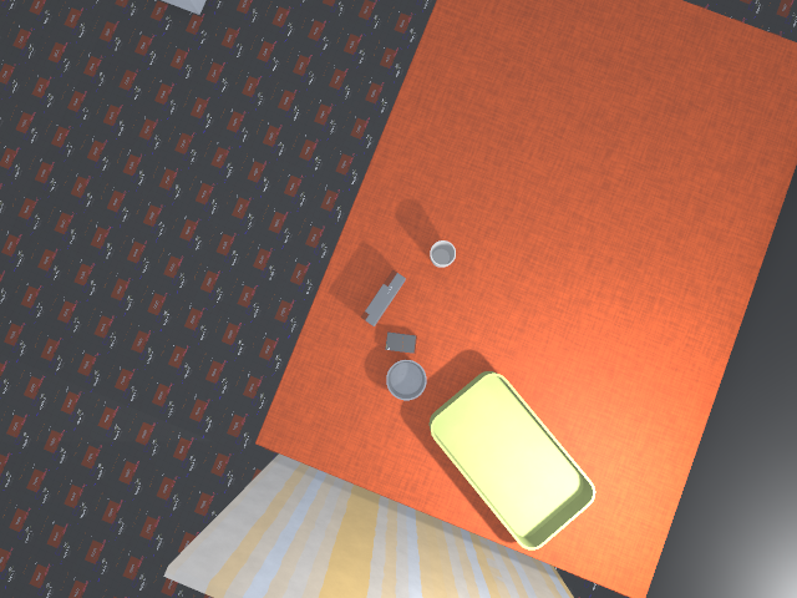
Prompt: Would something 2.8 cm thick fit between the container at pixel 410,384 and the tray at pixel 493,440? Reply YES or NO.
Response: YES.

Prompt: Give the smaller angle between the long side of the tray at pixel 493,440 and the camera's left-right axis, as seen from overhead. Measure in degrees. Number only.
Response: 51

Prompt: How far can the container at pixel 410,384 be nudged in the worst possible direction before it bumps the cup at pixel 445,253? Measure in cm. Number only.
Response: 22.2

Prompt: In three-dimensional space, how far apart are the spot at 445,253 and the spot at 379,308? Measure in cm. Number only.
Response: 20.8

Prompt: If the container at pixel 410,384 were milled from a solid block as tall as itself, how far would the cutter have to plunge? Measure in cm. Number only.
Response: 3.5

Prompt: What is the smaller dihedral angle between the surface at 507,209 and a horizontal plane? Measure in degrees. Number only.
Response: 0

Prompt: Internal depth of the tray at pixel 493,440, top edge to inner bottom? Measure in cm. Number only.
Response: 5.3

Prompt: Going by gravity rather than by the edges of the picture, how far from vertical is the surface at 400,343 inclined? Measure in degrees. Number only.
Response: 90

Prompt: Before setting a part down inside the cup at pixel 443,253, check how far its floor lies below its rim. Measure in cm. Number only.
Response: 6.0

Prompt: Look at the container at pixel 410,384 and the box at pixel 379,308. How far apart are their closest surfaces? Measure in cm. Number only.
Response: 9.7

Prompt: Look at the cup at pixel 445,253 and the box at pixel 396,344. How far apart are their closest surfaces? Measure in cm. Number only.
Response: 16.6

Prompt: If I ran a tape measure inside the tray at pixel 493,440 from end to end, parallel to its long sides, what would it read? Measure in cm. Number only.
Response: 34.7

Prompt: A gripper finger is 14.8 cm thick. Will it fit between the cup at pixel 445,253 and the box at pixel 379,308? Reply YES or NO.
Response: NO.

